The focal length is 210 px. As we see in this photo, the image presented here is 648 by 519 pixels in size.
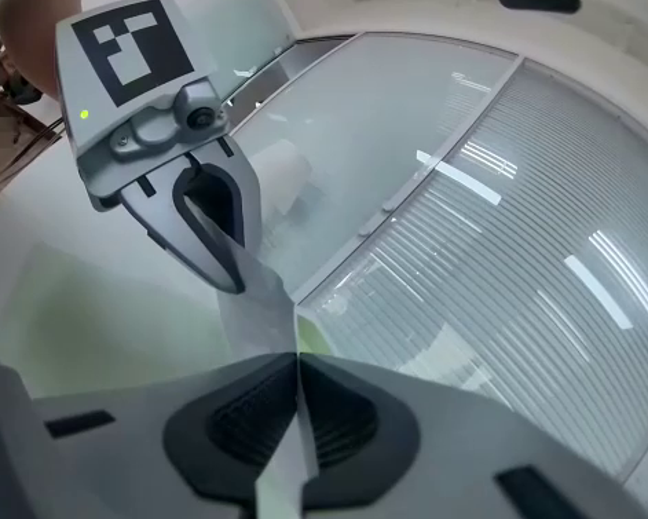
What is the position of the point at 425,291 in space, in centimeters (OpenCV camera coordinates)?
(21.9, 6.8, 43.2)

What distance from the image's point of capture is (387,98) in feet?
2.045

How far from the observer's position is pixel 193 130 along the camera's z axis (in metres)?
0.095

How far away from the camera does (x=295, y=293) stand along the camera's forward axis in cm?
52.3

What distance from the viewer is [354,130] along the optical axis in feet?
2.056

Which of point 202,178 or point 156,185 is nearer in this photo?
point 156,185

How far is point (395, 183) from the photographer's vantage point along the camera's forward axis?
52.1 centimetres

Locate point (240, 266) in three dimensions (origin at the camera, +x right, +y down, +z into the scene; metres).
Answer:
(-0.055, 0.005, 0.129)

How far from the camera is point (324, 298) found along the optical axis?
0.507m

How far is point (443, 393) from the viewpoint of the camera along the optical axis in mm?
59

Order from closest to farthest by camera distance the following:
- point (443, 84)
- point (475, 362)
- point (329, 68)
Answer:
point (475, 362) < point (443, 84) < point (329, 68)

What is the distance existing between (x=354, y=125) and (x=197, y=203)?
665 mm

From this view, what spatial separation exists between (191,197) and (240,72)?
6.082ft

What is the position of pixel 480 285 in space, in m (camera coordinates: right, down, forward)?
(0.329, 0.056, 0.391)

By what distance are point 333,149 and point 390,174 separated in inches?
8.49

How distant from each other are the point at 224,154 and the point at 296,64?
1.711 metres

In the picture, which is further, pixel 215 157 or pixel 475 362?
pixel 475 362

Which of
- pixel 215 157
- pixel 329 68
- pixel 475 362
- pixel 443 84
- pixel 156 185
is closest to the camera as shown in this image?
pixel 156 185

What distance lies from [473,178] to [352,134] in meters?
0.388

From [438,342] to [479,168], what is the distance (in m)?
0.428

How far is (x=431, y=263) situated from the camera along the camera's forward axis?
0.441 meters

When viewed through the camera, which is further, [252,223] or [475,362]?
[475,362]

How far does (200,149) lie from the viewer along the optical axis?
113 millimetres
